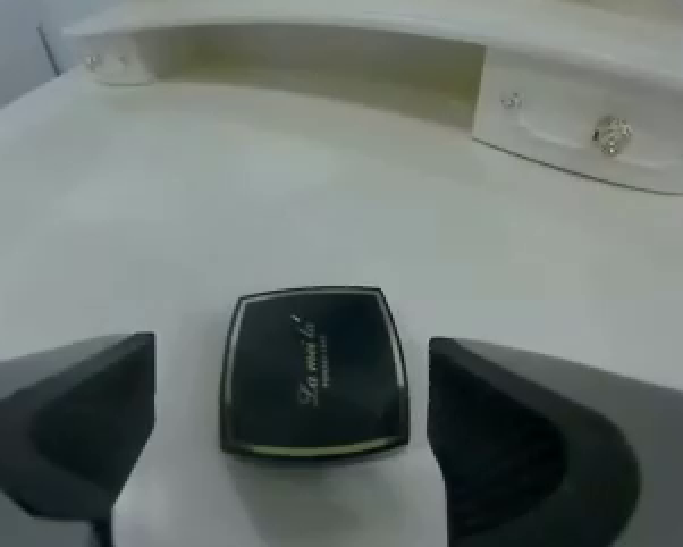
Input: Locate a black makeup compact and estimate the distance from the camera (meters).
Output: (318, 373), 0.128 metres
